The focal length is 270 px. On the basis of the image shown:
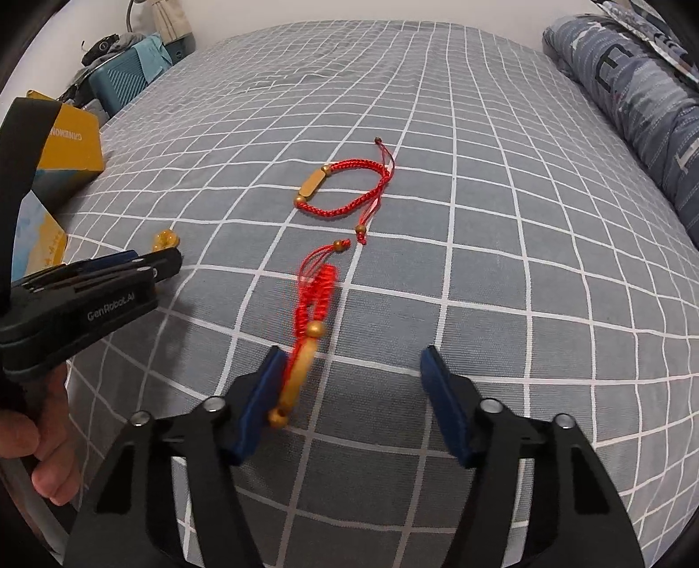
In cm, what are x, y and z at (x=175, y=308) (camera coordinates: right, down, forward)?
(-10.3, 1.4, 13.5)

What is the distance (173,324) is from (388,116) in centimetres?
28.4

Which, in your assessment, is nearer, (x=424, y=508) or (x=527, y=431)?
(x=527, y=431)

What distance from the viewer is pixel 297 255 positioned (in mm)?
150

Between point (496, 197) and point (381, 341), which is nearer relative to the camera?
point (381, 341)

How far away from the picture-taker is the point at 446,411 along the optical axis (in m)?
0.079

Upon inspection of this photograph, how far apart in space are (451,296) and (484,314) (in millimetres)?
20

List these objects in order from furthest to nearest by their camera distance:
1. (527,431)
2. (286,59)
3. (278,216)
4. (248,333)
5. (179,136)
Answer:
(286,59)
(179,136)
(278,216)
(248,333)
(527,431)

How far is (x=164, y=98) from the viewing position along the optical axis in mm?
474

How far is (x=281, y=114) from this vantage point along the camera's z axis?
28.0 cm

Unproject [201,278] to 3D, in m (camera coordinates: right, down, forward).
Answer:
(-0.088, -0.003, 0.145)

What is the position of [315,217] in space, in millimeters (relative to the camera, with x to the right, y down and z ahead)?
(-21, -42, 166)

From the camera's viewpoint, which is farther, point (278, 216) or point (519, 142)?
point (519, 142)

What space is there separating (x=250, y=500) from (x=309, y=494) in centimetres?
2.8

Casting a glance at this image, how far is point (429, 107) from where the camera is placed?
0.279 metres

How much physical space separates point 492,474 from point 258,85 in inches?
22.44

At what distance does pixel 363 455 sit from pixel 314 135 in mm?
261

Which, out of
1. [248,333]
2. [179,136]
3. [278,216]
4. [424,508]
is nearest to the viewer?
[424,508]

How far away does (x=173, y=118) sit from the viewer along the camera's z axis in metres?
0.354

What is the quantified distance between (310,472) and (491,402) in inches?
3.03

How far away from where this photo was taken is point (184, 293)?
140 mm

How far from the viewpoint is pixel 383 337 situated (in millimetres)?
122

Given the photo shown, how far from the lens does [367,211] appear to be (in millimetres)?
163
